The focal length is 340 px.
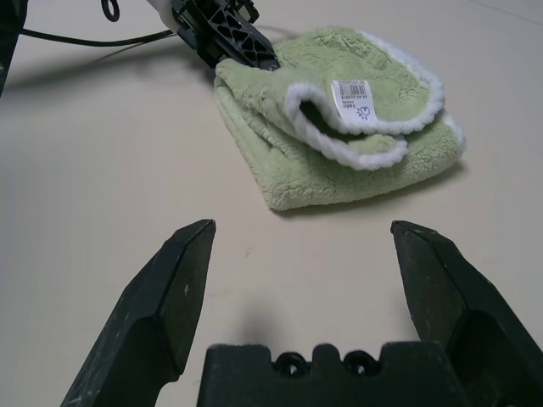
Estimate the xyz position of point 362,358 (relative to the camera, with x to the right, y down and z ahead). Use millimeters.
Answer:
(18, 29, 62)

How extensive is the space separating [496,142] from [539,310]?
0.130 m

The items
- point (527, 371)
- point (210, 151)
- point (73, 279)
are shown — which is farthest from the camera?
point (210, 151)

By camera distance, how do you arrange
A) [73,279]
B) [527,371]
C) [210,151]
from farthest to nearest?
[210,151] > [73,279] > [527,371]

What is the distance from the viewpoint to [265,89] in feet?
0.649

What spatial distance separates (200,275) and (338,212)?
103 mm

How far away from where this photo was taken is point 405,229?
111 millimetres

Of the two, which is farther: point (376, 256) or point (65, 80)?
point (65, 80)

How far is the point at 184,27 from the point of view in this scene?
287mm

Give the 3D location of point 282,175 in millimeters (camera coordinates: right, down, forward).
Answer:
(10, -17, 194)

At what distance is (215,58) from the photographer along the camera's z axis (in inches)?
11.42

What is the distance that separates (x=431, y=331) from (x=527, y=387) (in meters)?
0.027

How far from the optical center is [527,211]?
188 mm

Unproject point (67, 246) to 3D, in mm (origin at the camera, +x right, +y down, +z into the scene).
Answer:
(-106, 23, 177)

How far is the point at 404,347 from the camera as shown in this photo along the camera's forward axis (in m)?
0.062

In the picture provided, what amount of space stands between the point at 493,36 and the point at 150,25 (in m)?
0.393

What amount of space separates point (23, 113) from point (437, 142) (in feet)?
1.008

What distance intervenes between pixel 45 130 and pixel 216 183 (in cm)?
14.8

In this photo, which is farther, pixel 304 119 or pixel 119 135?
pixel 119 135

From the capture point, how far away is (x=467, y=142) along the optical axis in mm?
232

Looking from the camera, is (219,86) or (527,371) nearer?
(527,371)

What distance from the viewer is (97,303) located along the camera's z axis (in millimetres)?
155

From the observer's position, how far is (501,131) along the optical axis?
241 mm
